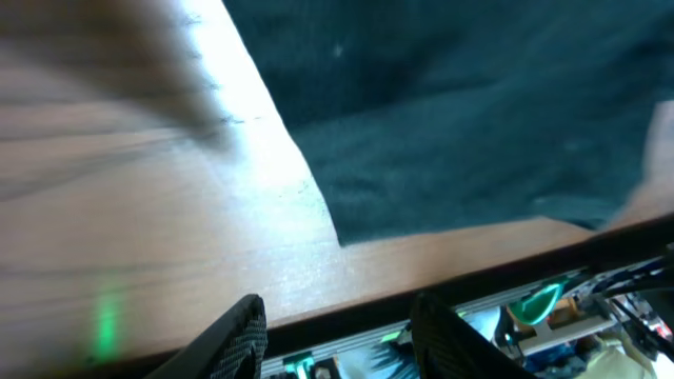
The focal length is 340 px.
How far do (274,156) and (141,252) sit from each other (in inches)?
2.62

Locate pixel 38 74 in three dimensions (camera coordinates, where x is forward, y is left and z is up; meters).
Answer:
(0.067, 0.060, 0.023)

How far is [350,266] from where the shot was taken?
19.5cm

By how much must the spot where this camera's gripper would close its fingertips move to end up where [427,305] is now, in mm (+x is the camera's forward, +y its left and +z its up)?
(-12, -22, 6)

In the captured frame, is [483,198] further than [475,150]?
Yes

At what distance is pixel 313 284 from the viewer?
202mm

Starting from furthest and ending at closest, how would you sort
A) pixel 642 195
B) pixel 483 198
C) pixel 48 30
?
pixel 642 195 → pixel 483 198 → pixel 48 30

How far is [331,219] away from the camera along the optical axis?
0.475 feet

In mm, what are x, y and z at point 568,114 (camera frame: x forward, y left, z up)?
(131, -88, 29)

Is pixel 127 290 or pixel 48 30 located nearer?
pixel 48 30

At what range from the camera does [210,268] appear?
15.1cm

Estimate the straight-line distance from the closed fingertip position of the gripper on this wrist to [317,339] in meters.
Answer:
0.18

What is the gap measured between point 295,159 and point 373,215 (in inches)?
2.20

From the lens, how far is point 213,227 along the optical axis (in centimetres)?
12.6

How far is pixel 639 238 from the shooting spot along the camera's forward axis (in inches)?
12.35

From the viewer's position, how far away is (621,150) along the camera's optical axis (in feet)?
0.56

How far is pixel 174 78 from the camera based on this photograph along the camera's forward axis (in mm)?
76

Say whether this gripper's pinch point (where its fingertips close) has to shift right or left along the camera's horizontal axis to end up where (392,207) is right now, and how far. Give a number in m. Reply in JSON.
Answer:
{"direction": "right", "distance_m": 0.024}

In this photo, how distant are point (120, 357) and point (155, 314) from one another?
6.9cm

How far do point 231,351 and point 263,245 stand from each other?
0.266ft

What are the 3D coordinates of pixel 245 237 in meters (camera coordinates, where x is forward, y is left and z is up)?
(0.138, 0.038, -0.019)

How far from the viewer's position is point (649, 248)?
310 mm

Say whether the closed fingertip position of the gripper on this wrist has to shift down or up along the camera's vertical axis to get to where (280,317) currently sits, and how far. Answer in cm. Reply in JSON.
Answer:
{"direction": "down", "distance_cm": 5.4}

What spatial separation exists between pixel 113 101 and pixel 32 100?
0.01 m

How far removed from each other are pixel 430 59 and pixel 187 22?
0.06 m

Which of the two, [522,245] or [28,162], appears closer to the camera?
[28,162]

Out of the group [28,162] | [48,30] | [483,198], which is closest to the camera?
[48,30]
